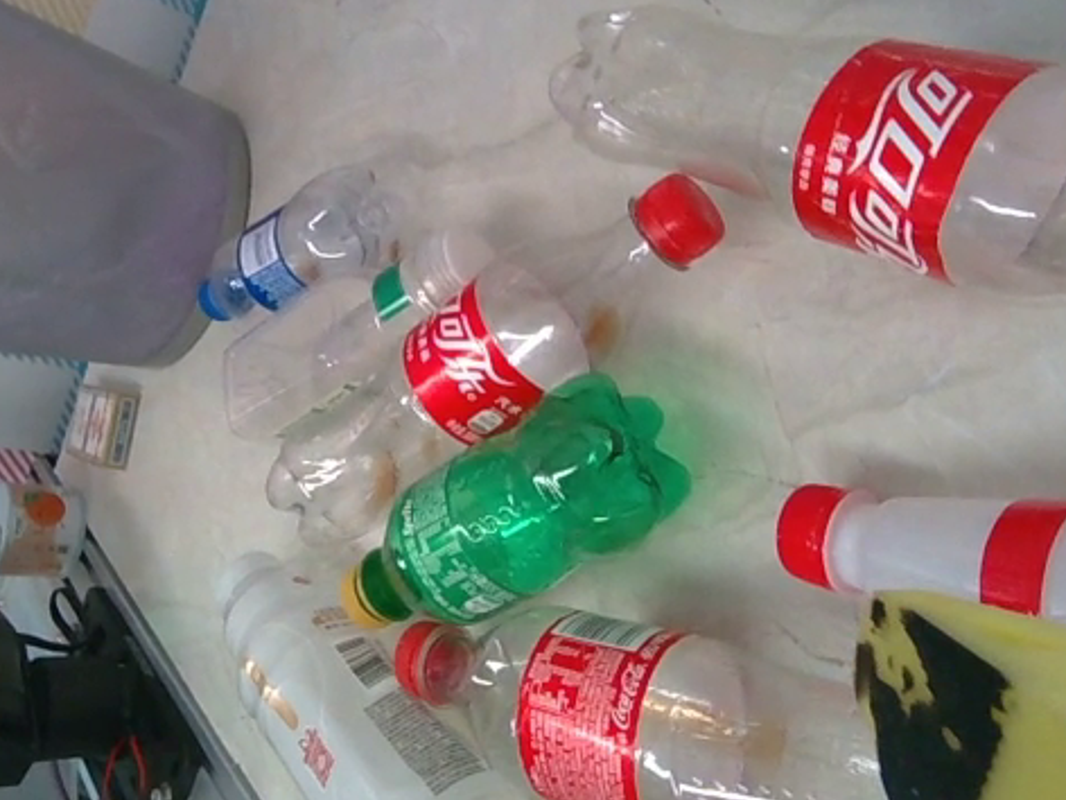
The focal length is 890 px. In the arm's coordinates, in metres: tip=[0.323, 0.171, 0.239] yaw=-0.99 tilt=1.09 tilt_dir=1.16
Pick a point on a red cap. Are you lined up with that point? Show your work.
Red cap: pixel (676, 213)
Where the gripper would land if lowered vertically: (1020, 644)
Offset right in the picture ~ -0.060 m
Offset up in the picture ~ 0.139 m
Picture right, in the arm's axes = (cos(yaw), sin(yaw)) = (cos(-0.99), sin(-0.99)) = (0.549, -0.836)
Picture up, in the arm's axes = (-sin(yaw), cos(yaw)) = (0.836, 0.549)
Move = offset right * picture right + offset up * picture up = -0.060 * (0.549, -0.836) + 0.139 * (0.836, 0.549) = (0.083, 0.126) m
Goal = tip + move = (0.323, 0.171) + (0.083, 0.126) = (0.406, 0.297) m
Distance to move = sqrt(0.083**2 + 0.126**2) = 0.151 m
Lined up (within 0.02 m)? 0.151 >= 0.02, so no
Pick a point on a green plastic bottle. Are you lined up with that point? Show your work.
Green plastic bottle: pixel (565, 489)
Where the gripper would land if lowered vertically: (1020, 644)
Offset right in the picture ~ -0.107 m
Offset up in the picture ~ 0.050 m
Picture right, in the arm's axes = (cos(yaw), sin(yaw)) = (cos(-0.99), sin(-0.99)) = (0.549, -0.836)
Picture up, in the arm's axes = (-sin(yaw), cos(yaw)) = (0.836, 0.549)
Move = offset right * picture right + offset up * picture up = -0.107 * (0.549, -0.836) + 0.050 * (0.836, 0.549) = (-0.017, 0.117) m
Goal = tip + move = (0.323, 0.171) + (-0.017, 0.117) = (0.306, 0.288) m
Distance to move = sqrt((-0.017)**2 + 0.117**2) = 0.118 m
Lined up (within 0.02 m)? 0.118 >= 0.02, so no
